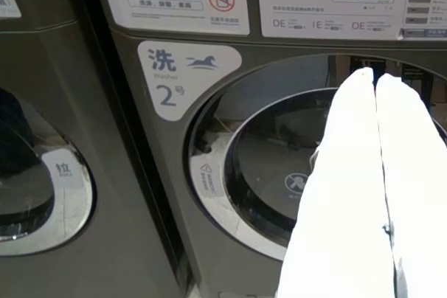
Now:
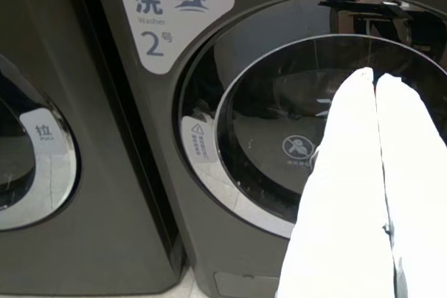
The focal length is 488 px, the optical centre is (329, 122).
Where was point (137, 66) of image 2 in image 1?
[151, 113]
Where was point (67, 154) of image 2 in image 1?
[84, 188]
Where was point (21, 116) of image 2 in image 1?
[43, 156]
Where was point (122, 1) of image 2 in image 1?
[139, 59]
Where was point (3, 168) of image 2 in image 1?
[23, 199]
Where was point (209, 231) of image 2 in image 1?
[215, 256]
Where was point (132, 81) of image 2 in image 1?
[146, 125]
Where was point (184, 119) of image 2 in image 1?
[193, 159]
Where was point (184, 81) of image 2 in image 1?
[194, 127]
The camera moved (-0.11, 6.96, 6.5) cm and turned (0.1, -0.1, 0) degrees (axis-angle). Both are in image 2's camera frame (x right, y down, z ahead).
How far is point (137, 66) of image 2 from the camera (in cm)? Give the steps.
Match in image 1: (151, 113)
Lens distortion: small
Without the rotation = (151, 113) rotated by (-0.1, 0.1, 0) degrees = (152, 114)
Shift in y = 114 - 66 = 48 px
Pixels from centre = 114 - 122 = -8 px
Depth = (focal length · move down - pixels from centre · move ahead) / shift = (488 · 6.96 - (-8) · 6.5) / 48 = (3396.48 - (-52)) / 48 = 3448.48 / 48 = 71.8 cm
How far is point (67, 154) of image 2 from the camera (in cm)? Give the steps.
Match in image 1: (84, 188)
Lens distortion: small
Without the rotation = (84, 188) rotated by (-0.1, 0.1, 0) degrees = (85, 189)
Shift in y = 189 - 154 = 35 px
Pixels from centre = 189 - 122 = 67 px
Depth = (focal length · move down - pixels from centre · move ahead) / shift = (488 · 6.96 - 67 · 6.5) / 35 = (3396.48 - 435.5) / 35 = 2960.98 / 35 = 84.6 cm
